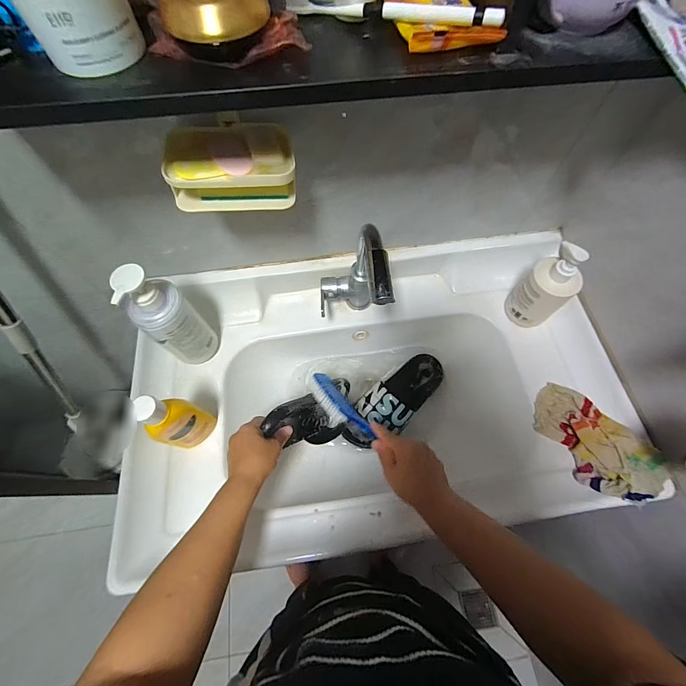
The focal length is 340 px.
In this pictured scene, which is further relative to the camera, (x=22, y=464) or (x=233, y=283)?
(x=22, y=464)

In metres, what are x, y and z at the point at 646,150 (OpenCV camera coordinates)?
(0.433, -0.275, 0.472)

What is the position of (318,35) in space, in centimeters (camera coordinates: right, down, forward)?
(-2.1, -26.4, 28.0)

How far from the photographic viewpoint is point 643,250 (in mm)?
519

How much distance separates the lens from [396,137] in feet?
1.501

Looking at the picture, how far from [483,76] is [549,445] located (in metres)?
0.548

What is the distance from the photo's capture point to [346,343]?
75.8 cm

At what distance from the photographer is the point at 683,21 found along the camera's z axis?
26.7 cm

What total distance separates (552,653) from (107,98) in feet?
2.050

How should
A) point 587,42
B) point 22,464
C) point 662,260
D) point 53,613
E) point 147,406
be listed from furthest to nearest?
point 22,464
point 53,613
point 662,260
point 147,406
point 587,42

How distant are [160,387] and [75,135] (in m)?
0.393

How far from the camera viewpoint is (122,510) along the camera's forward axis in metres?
0.520

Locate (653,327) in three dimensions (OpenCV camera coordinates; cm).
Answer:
(47.4, -2.4, 52.0)

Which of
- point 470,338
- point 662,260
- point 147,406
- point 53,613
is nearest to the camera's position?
point 147,406

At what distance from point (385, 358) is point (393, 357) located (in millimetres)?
17

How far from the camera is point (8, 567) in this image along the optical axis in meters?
1.241

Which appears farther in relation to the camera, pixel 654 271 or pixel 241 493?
pixel 654 271

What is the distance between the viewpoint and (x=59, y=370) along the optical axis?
3.232 feet

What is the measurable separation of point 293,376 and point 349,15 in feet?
1.931

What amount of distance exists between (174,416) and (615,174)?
2.468 ft

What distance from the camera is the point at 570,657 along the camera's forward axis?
31.8 cm

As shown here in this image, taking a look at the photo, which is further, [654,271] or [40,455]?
[40,455]

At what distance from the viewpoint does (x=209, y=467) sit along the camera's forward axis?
0.597 metres
